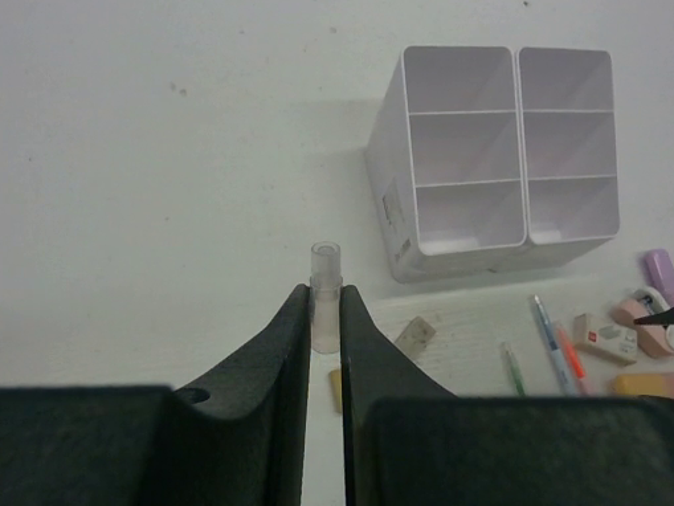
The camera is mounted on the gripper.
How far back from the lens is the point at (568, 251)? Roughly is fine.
around 443 mm
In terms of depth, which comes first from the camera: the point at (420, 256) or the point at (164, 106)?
the point at (420, 256)
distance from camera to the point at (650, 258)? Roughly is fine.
around 498 mm
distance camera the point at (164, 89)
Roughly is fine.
around 482 mm
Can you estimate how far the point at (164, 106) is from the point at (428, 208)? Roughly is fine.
around 259 mm
